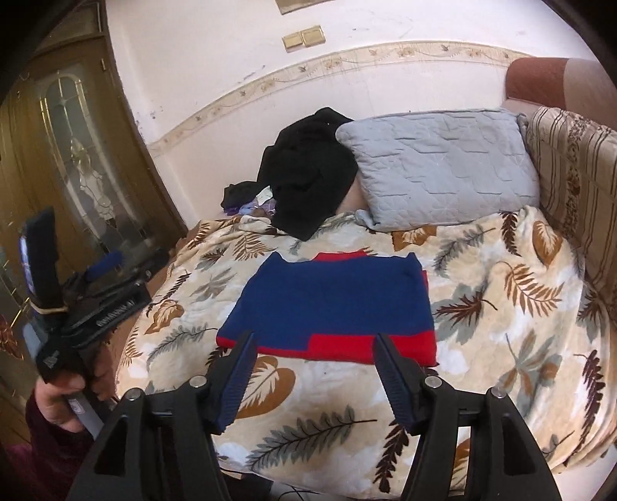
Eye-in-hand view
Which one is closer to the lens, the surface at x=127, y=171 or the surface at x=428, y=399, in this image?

surface at x=428, y=399

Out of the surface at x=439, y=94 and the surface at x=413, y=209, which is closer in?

surface at x=413, y=209

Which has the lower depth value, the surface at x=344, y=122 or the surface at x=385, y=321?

surface at x=385, y=321

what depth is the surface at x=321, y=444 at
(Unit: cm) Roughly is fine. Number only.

27

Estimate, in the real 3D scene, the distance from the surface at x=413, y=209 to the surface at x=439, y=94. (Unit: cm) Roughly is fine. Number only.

62

